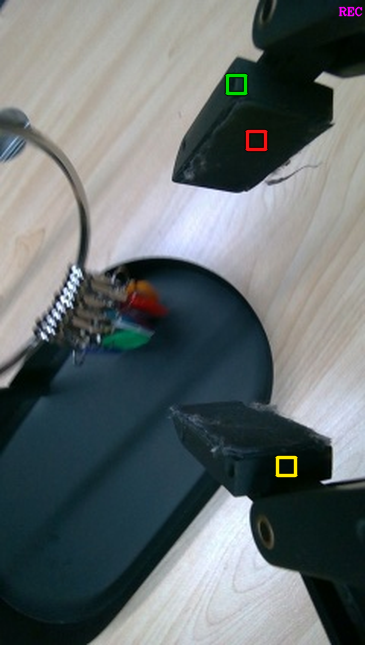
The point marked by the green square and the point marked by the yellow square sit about 78 mm from each other.
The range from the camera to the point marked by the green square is 65 mm.
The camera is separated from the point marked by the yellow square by 69 mm.
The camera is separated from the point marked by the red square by 79 mm.
